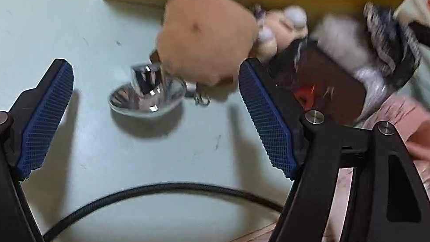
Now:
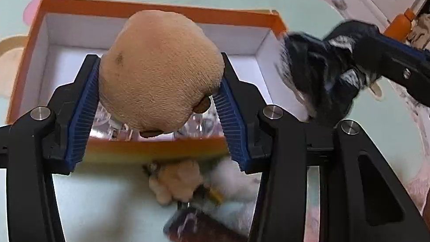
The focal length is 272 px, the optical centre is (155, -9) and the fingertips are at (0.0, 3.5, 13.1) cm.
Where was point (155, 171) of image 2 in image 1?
[260, 13]
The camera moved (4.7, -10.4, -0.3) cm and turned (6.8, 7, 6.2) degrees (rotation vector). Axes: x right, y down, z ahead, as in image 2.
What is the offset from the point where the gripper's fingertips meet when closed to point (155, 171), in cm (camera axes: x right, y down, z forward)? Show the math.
Match in image 1: (260, 13)
Lens distortion: too large to triangulate
Estimated depth ≈ 16.8 cm
Right of the camera ≈ 0.0 cm
Down from the camera ≈ 13.2 cm
From the fingertips = (right, down, depth) - fingertips = (0.0, 13.2, 16.8) - (0.0, 3.5, 13.1) = (0.0, 9.7, 3.7) cm
Between the fingers? no
